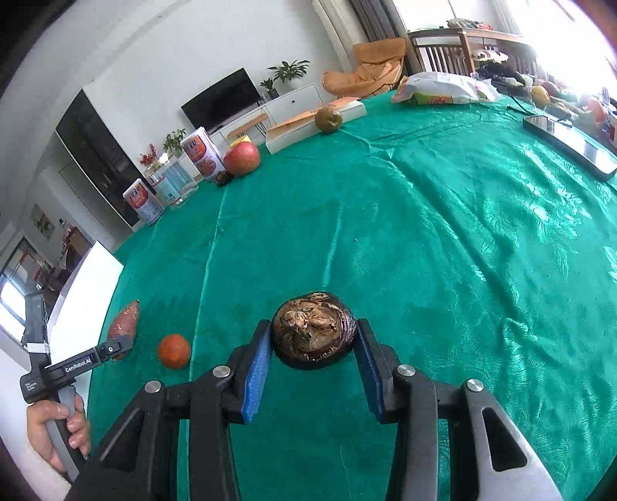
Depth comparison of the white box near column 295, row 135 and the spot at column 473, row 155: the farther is the white box near column 295, row 135.
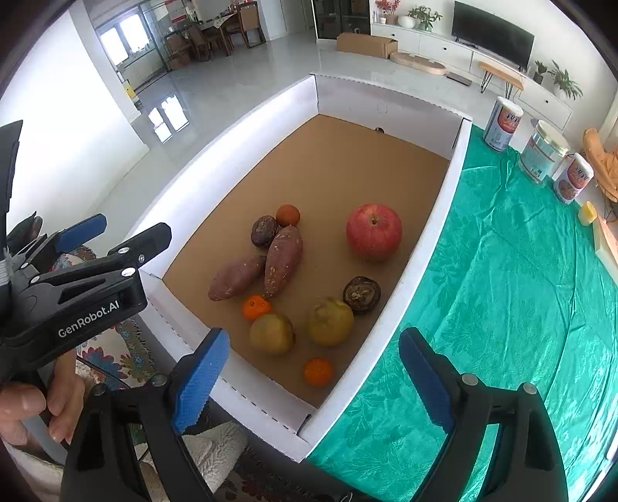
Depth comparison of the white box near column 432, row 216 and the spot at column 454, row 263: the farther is the spot at column 454, row 263.
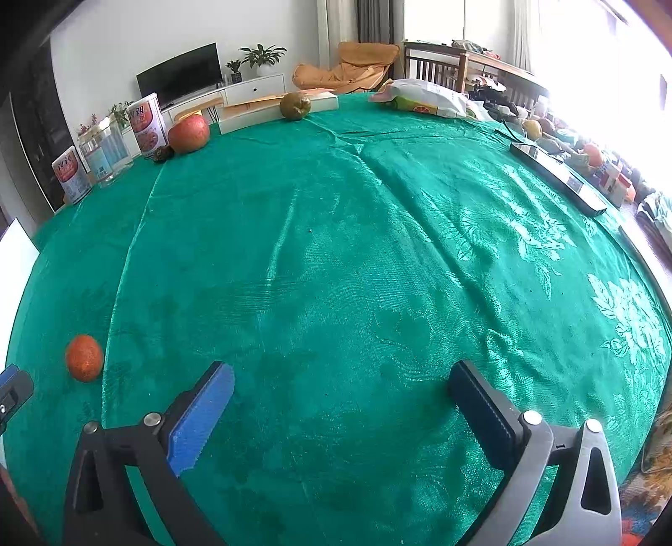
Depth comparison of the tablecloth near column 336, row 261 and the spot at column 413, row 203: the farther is the spot at column 413, row 203.
